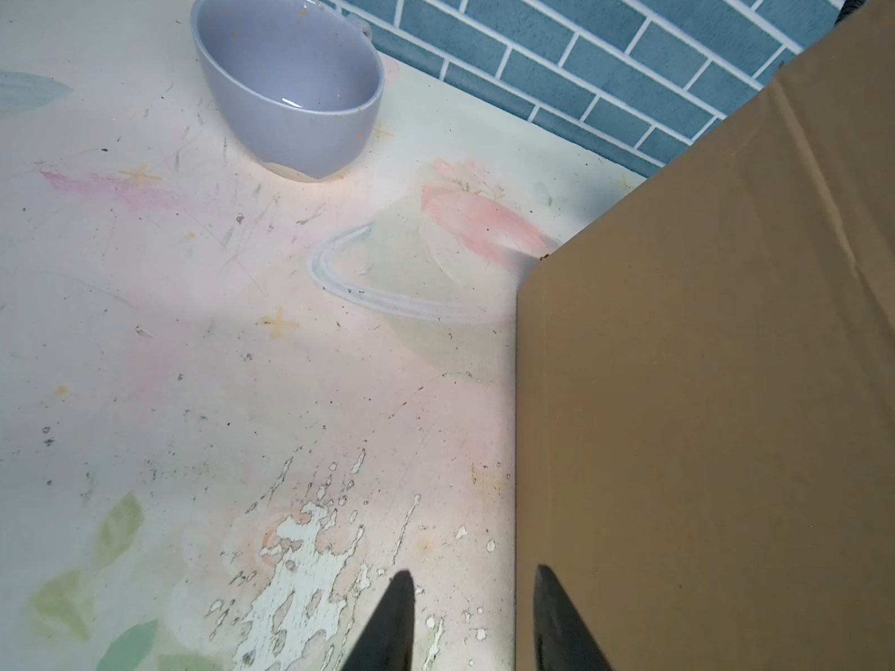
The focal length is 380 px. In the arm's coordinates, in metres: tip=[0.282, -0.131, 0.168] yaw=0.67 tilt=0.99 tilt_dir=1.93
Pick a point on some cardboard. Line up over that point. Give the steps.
Cardboard: pixel (770, 401)
Going straight down, the gripper lands at: (361, 562)
Error right in the picture ≈ 0.105 m
Error up in the picture ≈ 0.049 m
Picture right, in the arm's axes = (cos(yaw), sin(yaw)) = (cos(0.67), sin(0.67)) = (0.784, 0.621)
Picture up, in the arm's axes = (-sin(yaw), cos(yaw)) = (-0.621, 0.784)
Move = error right × picture right + error up × picture up = 0.105 × (0.784, 0.621) + 0.049 × (-0.621, 0.784) = (0.052, 0.104) m
Target = tip + move = (0.282, -0.131) + (0.052, 0.104) = (0.334, -0.027) m
Length of the move = √(0.052² + 0.104²) = 0.116 m
Lined up before moving (within 0.02 m)? 0.116 ≥ 0.02, so no
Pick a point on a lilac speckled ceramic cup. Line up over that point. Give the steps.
Lilac speckled ceramic cup: pixel (292, 68)
Going straight down, the gripper lands at: (361, 562)
Error right in the picture ≈ -0.104 m
Error up in the picture ≈ 0.354 m
Picture right, in the arm's axes = (cos(yaw), sin(yaw)) = (cos(0.67), sin(0.67)) = (0.784, 0.621)
Picture up, in the arm's axes = (-sin(yaw), cos(yaw)) = (-0.621, 0.784)
Move = error right × picture right + error up × picture up = -0.104 × (0.784, 0.621) + 0.354 × (-0.621, 0.784) = (-0.301, 0.213) m
Target = tip + move = (0.282, -0.131) + (-0.301, 0.213) = (-0.019, 0.082) m
Length of the move = √((-0.301)² + 0.213²) = 0.369 m
Lined up before moving (within 0.02 m)? 0.369 ≥ 0.02, so no
